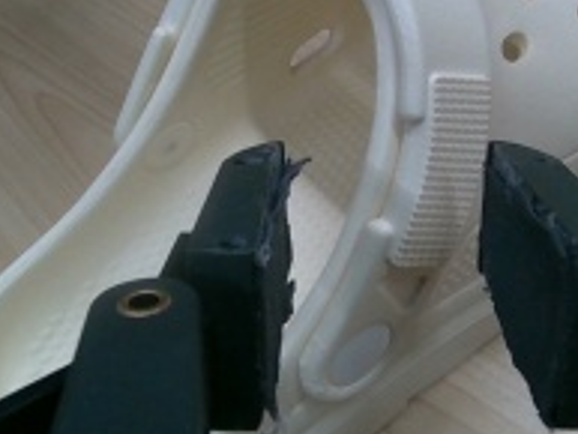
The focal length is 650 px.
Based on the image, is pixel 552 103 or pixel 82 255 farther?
pixel 82 255

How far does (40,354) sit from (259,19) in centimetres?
10.6

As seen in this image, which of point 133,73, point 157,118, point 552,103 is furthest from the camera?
point 133,73

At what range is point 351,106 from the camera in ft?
0.68

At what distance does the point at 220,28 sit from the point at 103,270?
0.07 meters

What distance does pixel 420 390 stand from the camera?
0.17 m

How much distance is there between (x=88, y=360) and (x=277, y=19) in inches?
4.92

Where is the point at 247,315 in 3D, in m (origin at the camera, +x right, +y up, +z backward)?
(-0.005, -0.011, -0.076)

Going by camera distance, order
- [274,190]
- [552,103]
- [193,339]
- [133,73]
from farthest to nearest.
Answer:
[133,73], [552,103], [274,190], [193,339]

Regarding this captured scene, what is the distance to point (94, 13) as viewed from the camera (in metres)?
0.30

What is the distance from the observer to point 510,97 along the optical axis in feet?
0.45

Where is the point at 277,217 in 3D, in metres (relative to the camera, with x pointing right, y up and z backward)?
(-0.001, 0.000, -0.087)

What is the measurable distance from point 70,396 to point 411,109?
74mm

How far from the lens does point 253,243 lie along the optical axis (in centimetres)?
7.7

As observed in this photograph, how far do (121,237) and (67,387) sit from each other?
0.410 feet

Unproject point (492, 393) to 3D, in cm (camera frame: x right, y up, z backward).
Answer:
(5.4, -4.6, -17.2)

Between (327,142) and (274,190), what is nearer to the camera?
(274,190)

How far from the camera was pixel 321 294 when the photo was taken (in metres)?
0.12

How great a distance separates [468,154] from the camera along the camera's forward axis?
0.387ft

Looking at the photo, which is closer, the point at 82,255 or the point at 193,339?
the point at 193,339

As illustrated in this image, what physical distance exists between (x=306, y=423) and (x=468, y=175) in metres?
0.07

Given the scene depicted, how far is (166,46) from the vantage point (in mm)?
157

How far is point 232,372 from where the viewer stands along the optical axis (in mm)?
78
